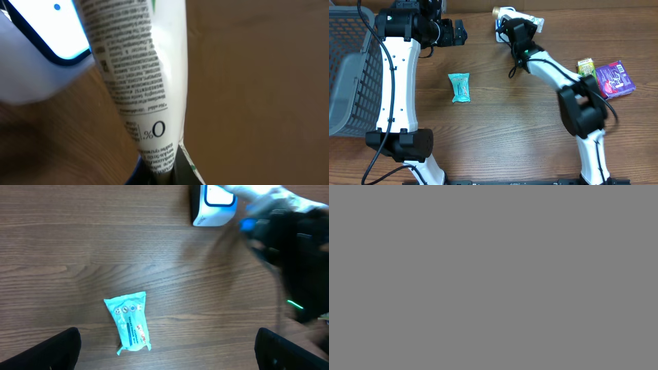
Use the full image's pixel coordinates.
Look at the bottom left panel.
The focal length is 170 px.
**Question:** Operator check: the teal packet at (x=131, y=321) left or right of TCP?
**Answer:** Looks like left.

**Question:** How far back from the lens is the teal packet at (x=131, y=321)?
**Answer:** Around 0.344 m.

